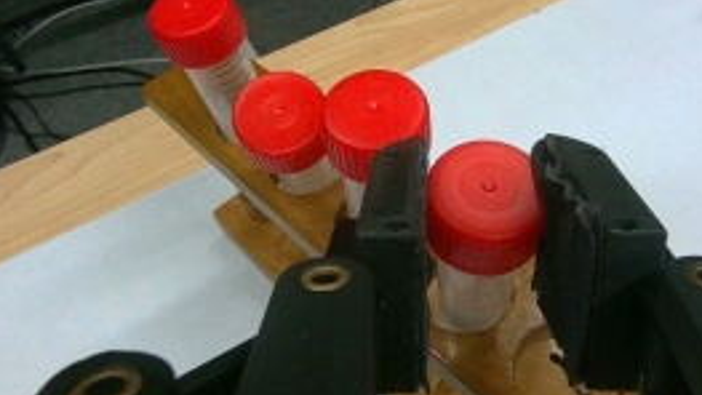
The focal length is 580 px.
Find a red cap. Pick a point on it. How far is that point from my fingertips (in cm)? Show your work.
Where the fingertips would meet: at (479, 207), depth ≈ 11.4 cm
Red cap: at (487, 214), depth ≈ 8.3 cm
Forward = object depth - fingertip depth = 8.3 - 11.4 = -3.1 cm
Right of the fingertips ≈ -0.1 cm
Down from the fingertips ≈ -0.1 cm
Distance = √(forward² + right² + down²) = √((-3.1)² + (-0.1)² + (-0.1)²) = 3.1 cm
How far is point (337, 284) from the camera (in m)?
0.069
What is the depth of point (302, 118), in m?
0.107
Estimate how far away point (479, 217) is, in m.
0.083
